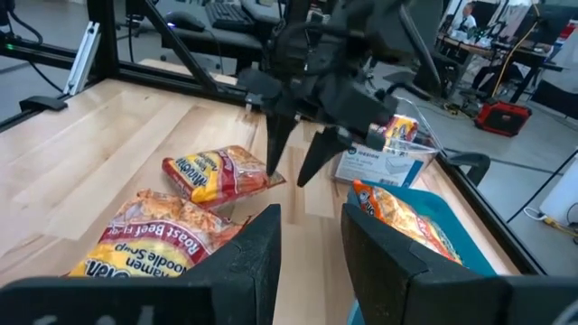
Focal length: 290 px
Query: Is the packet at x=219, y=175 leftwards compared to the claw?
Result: yes
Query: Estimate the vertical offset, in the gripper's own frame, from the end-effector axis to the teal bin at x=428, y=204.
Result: down 4.8 in
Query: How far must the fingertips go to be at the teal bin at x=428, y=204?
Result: 12.3 in
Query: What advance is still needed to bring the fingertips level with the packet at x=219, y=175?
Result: 8.0 in
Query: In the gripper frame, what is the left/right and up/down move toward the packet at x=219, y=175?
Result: left 3.4 in, down 2.8 in
